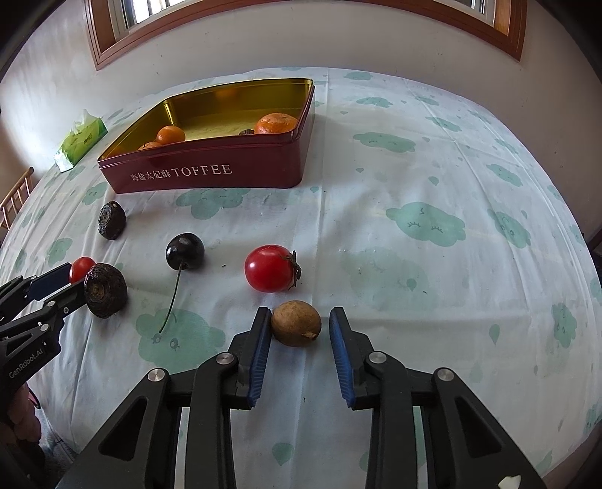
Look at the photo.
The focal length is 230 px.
Prompt: How much distance separates the camera from the brown fruit at 295,322 in mm? Roughly is fine. Just the number.
Response: 109

Prompt: Who's farther from the camera here, the point at 238,236 or the point at 353,87?
Response: point at 353,87

Prompt: What's the camera's distance to the point at 128,363 in mm? Roughly is fine. Just the number.
Response: 112

Prompt: Which object lies further away from the lens, the point at 360,233 or the point at 292,279?
Response: point at 360,233

Prompt: Which is nearer in depth, the point at 161,416 or the point at 167,308?
Response: point at 161,416

